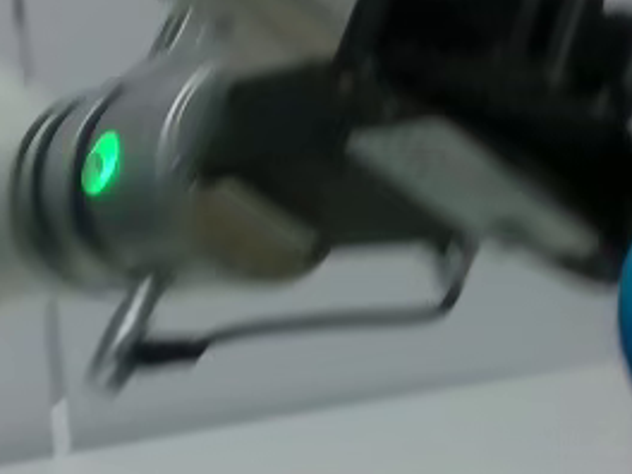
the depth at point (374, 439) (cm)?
82.0 centimeters.
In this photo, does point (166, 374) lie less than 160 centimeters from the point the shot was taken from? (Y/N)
Y.
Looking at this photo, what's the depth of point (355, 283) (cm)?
89.8 centimeters.
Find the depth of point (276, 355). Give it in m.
0.889 meters.
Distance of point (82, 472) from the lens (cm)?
80.2 centimeters.
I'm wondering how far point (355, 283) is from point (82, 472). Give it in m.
0.208 meters.
